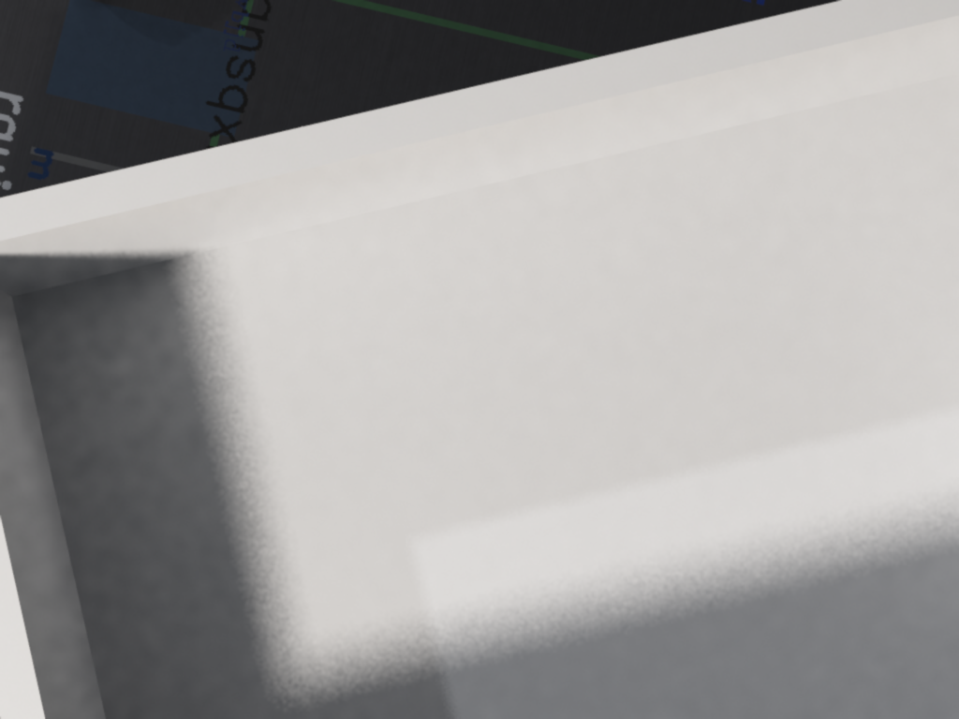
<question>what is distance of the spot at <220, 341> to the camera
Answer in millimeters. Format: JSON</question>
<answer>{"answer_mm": 510}</answer>
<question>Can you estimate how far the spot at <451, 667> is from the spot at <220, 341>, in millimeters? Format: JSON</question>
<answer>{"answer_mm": 83}</answer>
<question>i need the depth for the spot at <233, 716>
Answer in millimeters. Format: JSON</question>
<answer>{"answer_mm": 503}</answer>
